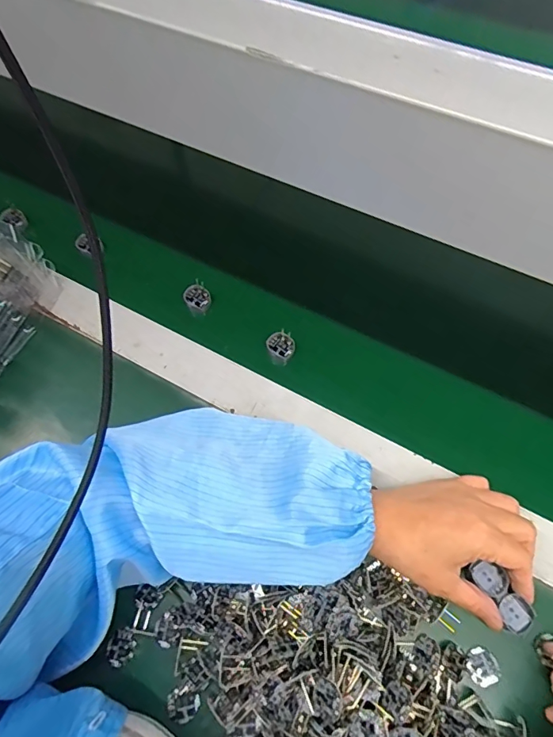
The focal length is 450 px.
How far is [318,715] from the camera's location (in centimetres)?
31.1

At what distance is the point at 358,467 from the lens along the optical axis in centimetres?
35.2

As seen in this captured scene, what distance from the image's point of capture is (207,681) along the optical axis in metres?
0.343

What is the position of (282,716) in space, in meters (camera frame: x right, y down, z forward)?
(0.004, 0.250, 0.326)

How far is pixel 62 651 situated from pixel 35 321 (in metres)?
0.314

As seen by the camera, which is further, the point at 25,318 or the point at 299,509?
the point at 25,318

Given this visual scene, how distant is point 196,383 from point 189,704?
260 mm

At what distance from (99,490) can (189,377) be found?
167mm

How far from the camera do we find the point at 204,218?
541 millimetres

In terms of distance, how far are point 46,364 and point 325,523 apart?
0.344 m

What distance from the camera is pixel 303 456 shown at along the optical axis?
0.349 m

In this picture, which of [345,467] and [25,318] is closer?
[345,467]

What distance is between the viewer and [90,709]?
268mm

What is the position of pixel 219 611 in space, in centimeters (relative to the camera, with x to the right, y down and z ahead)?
(-4.4, 19.0, 35.6)

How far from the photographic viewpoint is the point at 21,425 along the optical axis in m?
0.451

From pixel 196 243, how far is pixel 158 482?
32.9cm

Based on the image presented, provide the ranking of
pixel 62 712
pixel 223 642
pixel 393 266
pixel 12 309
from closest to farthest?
pixel 62 712 < pixel 223 642 < pixel 12 309 < pixel 393 266

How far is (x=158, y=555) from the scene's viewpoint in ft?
1.056

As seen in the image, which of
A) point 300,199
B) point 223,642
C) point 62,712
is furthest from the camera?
point 300,199

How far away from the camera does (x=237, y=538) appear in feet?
1.011

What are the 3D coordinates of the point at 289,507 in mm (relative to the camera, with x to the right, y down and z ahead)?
(9, 97, 316)

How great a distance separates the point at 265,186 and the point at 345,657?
52.1 cm
